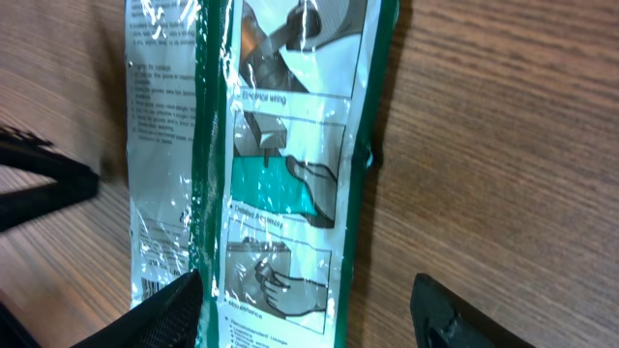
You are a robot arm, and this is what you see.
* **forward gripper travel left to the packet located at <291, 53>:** 2 in.
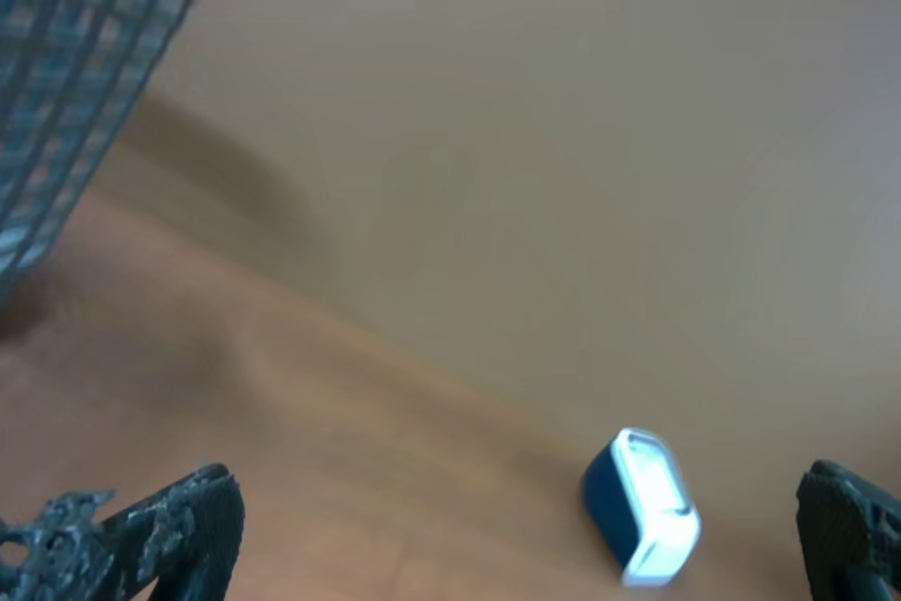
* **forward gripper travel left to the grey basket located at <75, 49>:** 8 in.
